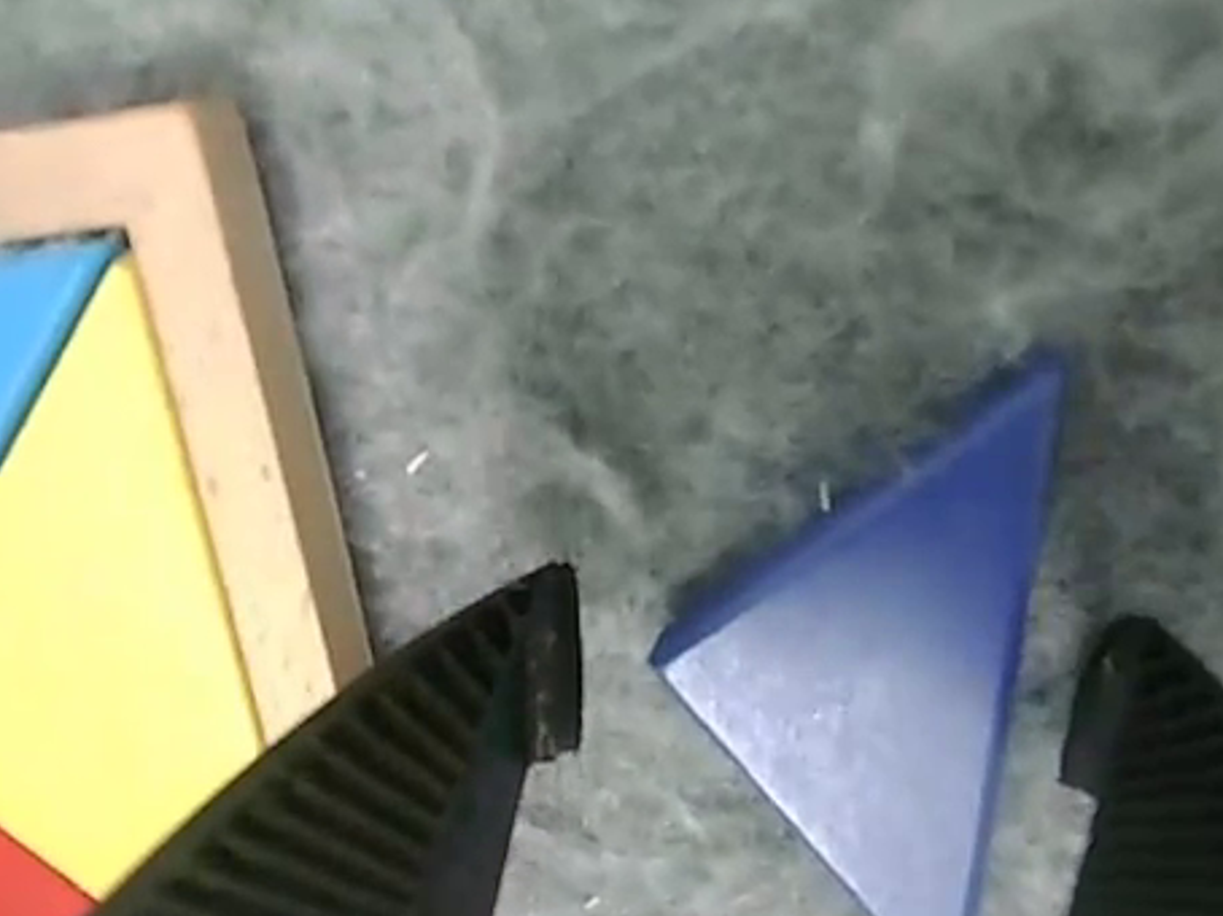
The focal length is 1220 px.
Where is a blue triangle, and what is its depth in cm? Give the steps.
Location: (849, 669)
Edges: (674, 624), (1014, 682)
Size in pixels = √((1014 - 674)² + (682 - 624)²) = 345 px
Physical size ≈ 3.5 cm
Depth = focal length · physical size / size in pixels = 1220 · 3.5 / 345 = 12.4 cm
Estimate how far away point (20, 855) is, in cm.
15.7
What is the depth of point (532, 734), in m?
0.117
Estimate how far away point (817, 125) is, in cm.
11.3
